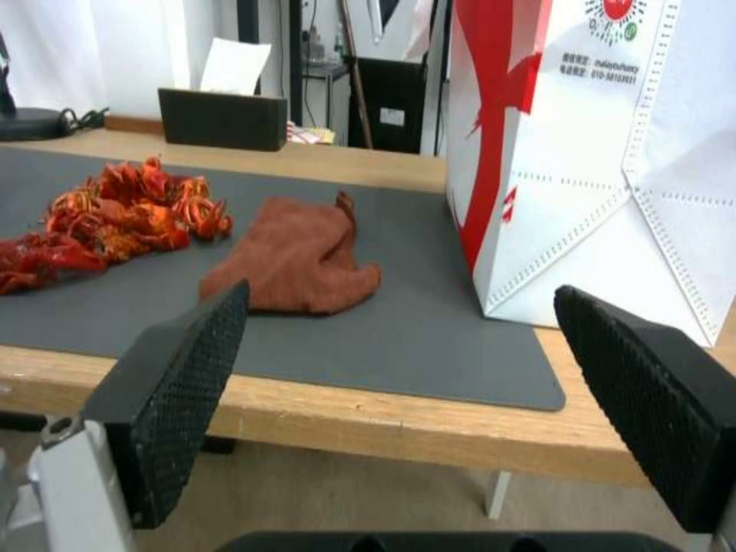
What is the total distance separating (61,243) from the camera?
1.062 feet

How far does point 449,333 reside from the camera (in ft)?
1.021

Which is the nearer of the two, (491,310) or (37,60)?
(491,310)

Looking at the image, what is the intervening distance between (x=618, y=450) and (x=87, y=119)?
3.247 ft

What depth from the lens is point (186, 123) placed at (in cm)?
74.7

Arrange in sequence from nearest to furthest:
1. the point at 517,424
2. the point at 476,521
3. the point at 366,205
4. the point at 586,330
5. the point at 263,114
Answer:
the point at 586,330 → the point at 517,424 → the point at 366,205 → the point at 263,114 → the point at 476,521

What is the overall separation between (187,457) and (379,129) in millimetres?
2843

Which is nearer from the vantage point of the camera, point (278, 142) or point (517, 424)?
point (517, 424)

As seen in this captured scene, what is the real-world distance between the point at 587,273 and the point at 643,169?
72 mm

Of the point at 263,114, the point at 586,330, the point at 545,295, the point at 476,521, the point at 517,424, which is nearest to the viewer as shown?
the point at 586,330

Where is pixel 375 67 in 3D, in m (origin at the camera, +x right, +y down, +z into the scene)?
(0.028, -1.137, 2.625)

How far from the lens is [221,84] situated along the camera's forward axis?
77.8 centimetres

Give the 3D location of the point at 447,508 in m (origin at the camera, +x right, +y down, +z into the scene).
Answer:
(0.224, 0.504, 1.099)

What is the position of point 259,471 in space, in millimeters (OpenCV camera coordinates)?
(-344, 439, 1141)

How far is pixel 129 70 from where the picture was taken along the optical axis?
809mm

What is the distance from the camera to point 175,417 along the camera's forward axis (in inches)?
2.99

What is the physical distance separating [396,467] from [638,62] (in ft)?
3.582

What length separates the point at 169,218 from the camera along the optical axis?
37.4cm

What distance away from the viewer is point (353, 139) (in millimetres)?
2790

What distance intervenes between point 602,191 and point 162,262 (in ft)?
1.293

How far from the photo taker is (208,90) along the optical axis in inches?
30.56

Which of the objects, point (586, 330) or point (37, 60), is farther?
point (37, 60)

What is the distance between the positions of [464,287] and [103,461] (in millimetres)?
340
